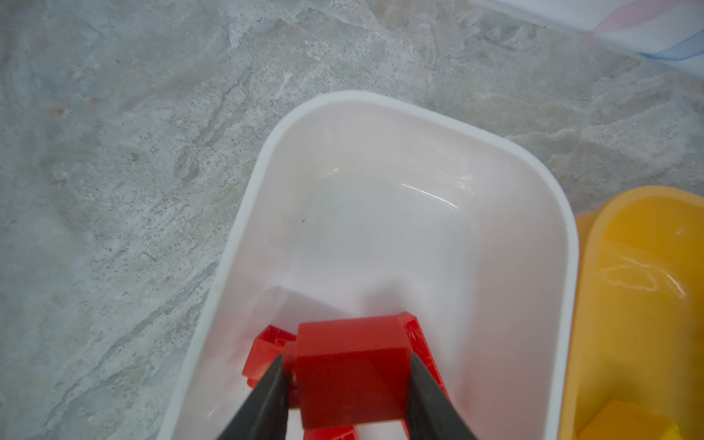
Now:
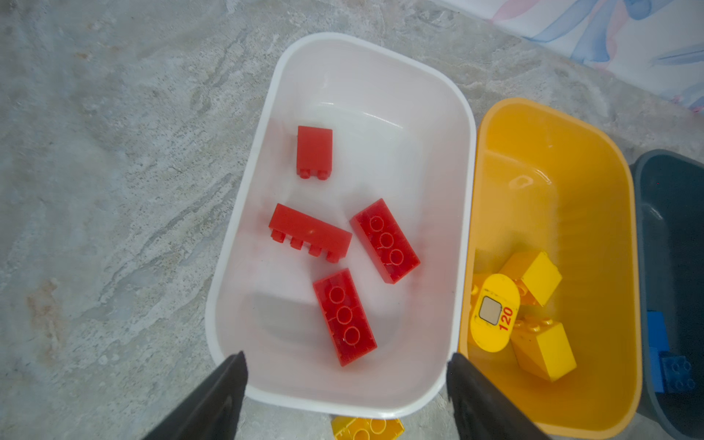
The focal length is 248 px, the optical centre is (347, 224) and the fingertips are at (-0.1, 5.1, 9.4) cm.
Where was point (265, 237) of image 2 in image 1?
[238, 368]
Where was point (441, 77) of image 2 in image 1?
[523, 156]
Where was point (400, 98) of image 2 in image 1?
[451, 170]
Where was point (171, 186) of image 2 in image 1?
[142, 279]
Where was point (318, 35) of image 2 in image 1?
[330, 96]
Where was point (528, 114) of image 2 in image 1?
[668, 207]
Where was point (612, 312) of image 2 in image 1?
out of view
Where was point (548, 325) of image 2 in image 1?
out of view
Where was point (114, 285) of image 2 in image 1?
[64, 407]
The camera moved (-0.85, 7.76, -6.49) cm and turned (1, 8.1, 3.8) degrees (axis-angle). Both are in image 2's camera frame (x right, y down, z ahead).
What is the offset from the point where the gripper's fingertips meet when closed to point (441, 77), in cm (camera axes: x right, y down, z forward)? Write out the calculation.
In image 1: (523, 156)
Lens distortion: small, but non-square pixels can throw off triangulation
Estimated depth ≈ 20.5 cm
Right of the camera ≈ 7.8 cm
Down from the camera ≈ -11.5 cm
From the fingertips = (right, down, depth) − fingertips = (7.8, -11.5, 20.5) − (-0.1, 5.1, 9.4) = (7.9, -16.6, 11.1) cm
Between the fingers? no
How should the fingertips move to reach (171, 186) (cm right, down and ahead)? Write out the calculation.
In image 1: (142, 279)
Lens distortion: small
Corrected for the turn = (142, 279) rotated by (-1, -8.1, -3.8) degrees = (79, 309)
Disparity in y = 309 − 186 = 123 px
Pixels from centre = 309 − 224 = 85 px
Depth = (focal length × move down − pixels from centre × move ahead) / disparity = (248 × 7.76 − 85 × (-6.49)) / 123 = (1924.48 − (-551.65)) / 123 = 2476.13 / 123 = 20.1 cm
Right of the camera ≈ -14.3 cm
Down from the camera ≈ -2.9 cm
From the fingertips = (right, down, depth) − fingertips = (-14.3, -2.9, 20.1) − (-0.1, 5.1, 9.4) = (-14.2, -8.0, 10.7) cm
Between the fingers? no
